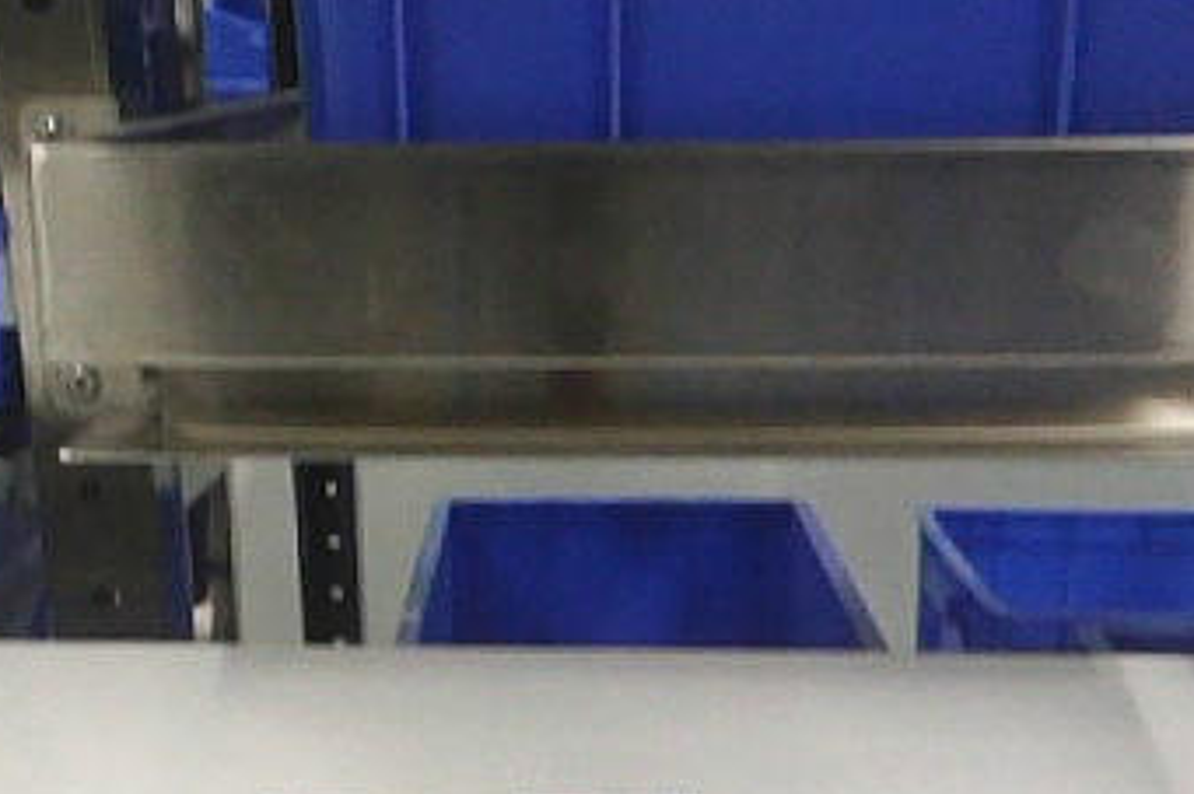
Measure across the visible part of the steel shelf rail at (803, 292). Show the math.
Actual size ≈ 10.2 cm
Edge pixels: (803, 145), (803, 449)
Apparent size = 449 − 145 = 304 px
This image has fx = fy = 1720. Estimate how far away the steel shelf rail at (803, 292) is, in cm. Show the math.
Depth = focal length × actual size ÷ apparent size = 1720 × 10.2 ÷ 304 = 57.7 cm
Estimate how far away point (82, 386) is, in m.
0.579
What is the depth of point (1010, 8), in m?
0.524
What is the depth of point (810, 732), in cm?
53.9
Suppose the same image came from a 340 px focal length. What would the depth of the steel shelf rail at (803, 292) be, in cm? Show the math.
Depth = focal length × actual size ÷ apparent size = 340 × 10.2 ÷ 304 = 11.4 cm
